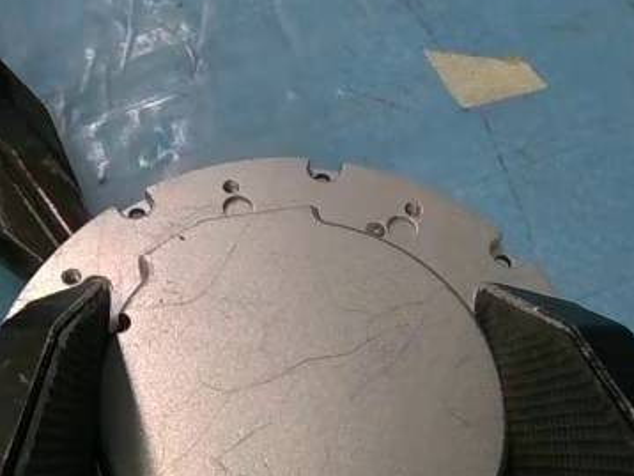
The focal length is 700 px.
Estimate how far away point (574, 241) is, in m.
0.167
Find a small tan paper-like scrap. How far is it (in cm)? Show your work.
Pixel: (479, 80)
Endpoints: (441, 78), (545, 88)
Span in the image = √((545 - 441)² + (88 - 78)²) = 104 px
Actual span ≈ 2.9 cm
Depth = focal length × actual span / span in the image = 700 × 2.9 / 104 = 19.5 cm
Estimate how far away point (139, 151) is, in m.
0.217
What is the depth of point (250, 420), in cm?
8.8
